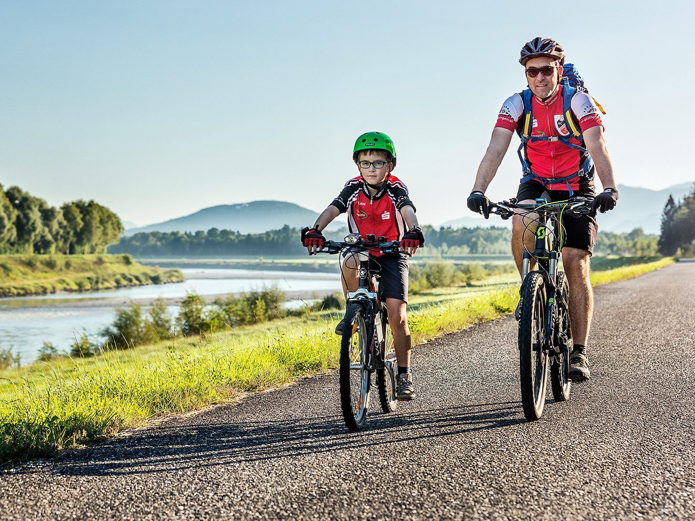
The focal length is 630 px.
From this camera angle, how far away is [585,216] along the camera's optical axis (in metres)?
4.53

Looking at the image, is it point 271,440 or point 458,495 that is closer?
point 458,495

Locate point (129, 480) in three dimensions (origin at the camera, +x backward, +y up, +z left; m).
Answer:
(-3.15, -1.08, 1.07)

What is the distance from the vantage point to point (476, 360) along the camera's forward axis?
6.63 metres

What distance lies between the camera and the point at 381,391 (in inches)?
175

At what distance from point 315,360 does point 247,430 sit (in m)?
2.39

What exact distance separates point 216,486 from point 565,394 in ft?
9.04

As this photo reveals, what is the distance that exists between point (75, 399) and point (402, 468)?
104 inches

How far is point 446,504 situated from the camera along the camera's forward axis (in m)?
2.69

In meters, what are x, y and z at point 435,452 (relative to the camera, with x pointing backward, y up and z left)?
(-3.44, -1.06, -0.48)

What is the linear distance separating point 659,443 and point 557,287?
4.09ft

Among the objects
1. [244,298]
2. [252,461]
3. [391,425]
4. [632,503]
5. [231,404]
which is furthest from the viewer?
[244,298]

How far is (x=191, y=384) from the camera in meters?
5.12

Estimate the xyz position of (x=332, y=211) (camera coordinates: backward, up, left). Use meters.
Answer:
(-4.63, 0.36, 0.11)

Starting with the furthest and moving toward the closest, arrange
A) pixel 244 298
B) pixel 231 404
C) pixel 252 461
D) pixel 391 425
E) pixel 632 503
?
pixel 244 298 → pixel 231 404 → pixel 391 425 → pixel 252 461 → pixel 632 503

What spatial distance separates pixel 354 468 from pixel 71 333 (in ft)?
153

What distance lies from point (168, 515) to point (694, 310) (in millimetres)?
11175

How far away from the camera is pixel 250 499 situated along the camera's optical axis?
9.33 feet

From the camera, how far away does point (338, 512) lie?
2.65 m

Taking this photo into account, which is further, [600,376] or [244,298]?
[244,298]

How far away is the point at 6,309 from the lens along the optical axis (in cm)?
7773

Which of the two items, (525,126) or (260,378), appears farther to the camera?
(260,378)

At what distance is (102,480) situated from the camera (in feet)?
10.4
